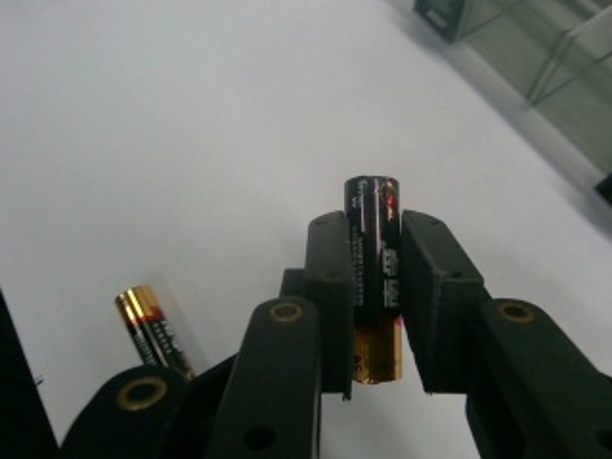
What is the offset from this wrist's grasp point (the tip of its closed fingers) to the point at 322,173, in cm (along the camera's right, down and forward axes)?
(-0.9, -3.1, 7.3)

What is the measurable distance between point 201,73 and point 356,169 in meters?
0.095

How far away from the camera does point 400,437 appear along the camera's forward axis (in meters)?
0.145

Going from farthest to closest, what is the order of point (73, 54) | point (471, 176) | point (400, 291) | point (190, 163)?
1. point (73, 54)
2. point (190, 163)
3. point (471, 176)
4. point (400, 291)

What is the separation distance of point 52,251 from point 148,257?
0.045 meters

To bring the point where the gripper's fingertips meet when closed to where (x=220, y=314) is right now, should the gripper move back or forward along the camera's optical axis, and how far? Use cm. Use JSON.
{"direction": "forward", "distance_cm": 5.9}

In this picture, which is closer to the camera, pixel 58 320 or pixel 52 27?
pixel 58 320

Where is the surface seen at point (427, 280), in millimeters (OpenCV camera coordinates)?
(23, 10, 77)

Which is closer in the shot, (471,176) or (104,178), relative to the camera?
(471,176)

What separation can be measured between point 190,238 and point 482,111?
141 millimetres

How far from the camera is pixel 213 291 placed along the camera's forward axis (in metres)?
0.174

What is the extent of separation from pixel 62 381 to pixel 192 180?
0.097 metres

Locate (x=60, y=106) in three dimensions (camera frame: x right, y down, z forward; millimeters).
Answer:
(-124, -62, 217)

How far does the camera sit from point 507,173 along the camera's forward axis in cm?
17.1

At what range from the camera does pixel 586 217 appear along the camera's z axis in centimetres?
16.0

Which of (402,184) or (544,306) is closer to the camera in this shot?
(544,306)

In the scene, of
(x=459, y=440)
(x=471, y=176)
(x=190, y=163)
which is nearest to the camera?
(x=459, y=440)

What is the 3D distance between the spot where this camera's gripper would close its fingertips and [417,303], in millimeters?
31

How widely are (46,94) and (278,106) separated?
122mm

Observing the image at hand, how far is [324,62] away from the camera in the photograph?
0.668 ft

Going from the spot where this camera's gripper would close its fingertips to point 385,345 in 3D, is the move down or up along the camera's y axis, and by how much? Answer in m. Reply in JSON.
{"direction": "down", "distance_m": 0.019}

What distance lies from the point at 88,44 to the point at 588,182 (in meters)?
0.254

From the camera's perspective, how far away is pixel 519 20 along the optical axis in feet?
0.503

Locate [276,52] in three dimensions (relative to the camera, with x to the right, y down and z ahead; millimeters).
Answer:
(-15, -89, 210)

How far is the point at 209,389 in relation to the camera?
6.3 cm

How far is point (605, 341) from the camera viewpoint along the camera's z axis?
144mm

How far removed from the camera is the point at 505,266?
0.159 m
